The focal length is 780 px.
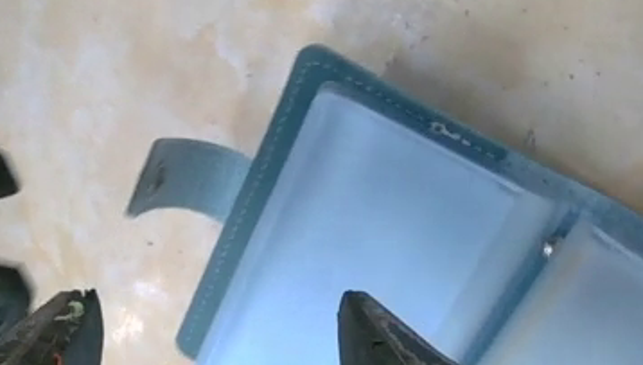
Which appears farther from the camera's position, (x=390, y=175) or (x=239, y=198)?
(x=239, y=198)

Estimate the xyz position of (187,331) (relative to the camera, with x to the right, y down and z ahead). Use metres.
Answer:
(-0.039, 0.043, 0.223)

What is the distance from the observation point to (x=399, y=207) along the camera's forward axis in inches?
7.48

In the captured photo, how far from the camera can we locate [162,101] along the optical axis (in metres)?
0.271

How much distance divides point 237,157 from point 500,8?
3.17 inches

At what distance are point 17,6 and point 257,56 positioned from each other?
0.452ft

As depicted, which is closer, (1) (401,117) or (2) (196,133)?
(1) (401,117)

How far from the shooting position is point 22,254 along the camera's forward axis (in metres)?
0.337

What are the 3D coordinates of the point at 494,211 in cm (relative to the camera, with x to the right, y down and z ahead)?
(3.9, 0.7, 18.4)

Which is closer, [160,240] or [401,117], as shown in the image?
[401,117]

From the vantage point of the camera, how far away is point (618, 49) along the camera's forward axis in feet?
0.594

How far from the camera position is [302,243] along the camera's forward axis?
20.1 centimetres

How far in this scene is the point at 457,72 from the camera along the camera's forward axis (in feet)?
0.670

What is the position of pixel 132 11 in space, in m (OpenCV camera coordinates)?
(-0.069, -0.062, 0.277)

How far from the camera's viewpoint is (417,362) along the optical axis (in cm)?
10.5

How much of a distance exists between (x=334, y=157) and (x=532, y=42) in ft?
0.178

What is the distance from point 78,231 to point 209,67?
0.331 ft

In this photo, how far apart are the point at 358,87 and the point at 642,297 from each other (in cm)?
7.9

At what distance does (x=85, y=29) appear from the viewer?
29.4 cm

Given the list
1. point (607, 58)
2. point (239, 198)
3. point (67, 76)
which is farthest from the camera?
point (67, 76)

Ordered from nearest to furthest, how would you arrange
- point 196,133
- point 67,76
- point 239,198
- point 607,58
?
point 607,58
point 239,198
point 196,133
point 67,76

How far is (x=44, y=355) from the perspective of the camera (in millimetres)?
103

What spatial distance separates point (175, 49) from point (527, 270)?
0.142m
